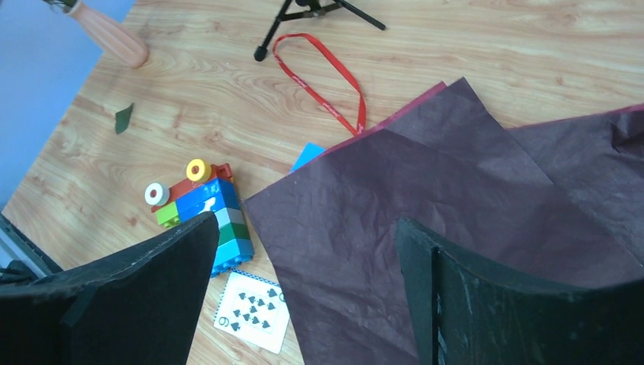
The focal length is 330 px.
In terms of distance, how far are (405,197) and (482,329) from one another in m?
0.267

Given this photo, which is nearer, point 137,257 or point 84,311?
point 84,311

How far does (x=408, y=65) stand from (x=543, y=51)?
0.452 ft

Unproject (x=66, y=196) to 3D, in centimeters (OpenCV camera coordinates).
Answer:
(-43.6, 2.7, 55.7)

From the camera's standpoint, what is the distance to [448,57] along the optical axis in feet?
1.227

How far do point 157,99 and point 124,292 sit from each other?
0.552 metres

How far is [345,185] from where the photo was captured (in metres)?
0.343

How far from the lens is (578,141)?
0.282 meters

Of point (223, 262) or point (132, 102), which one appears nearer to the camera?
point (223, 262)

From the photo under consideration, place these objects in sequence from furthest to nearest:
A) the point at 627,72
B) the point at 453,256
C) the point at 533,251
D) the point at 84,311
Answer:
1. the point at 627,72
2. the point at 533,251
3. the point at 453,256
4. the point at 84,311

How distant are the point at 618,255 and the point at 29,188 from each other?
0.848 m

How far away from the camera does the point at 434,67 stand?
1.237 ft

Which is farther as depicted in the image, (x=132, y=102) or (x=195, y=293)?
(x=132, y=102)

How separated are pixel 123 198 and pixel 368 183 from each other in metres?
0.389

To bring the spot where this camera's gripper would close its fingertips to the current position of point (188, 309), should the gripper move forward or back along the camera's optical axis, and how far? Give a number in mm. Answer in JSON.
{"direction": "back", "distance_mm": 33}

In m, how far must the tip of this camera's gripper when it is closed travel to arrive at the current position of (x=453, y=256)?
0.073

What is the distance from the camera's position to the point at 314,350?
0.303 meters

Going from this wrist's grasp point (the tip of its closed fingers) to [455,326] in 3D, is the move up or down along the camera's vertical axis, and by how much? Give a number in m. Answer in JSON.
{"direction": "down", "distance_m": 0.019}

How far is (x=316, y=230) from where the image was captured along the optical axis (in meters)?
0.343

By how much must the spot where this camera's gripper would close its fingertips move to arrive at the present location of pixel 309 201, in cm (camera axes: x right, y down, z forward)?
(-0.4, 0.4, 19.9)

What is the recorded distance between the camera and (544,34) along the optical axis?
1.119 ft

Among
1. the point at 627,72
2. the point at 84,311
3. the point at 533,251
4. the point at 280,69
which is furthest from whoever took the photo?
the point at 280,69

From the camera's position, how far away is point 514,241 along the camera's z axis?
27.5cm

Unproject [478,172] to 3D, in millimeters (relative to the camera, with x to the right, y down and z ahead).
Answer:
(153, -7, 312)

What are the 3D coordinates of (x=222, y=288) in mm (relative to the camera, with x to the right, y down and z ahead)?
(-112, 126, 381)

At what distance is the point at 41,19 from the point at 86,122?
0.757 ft

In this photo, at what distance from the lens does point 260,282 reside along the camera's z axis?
0.365 m
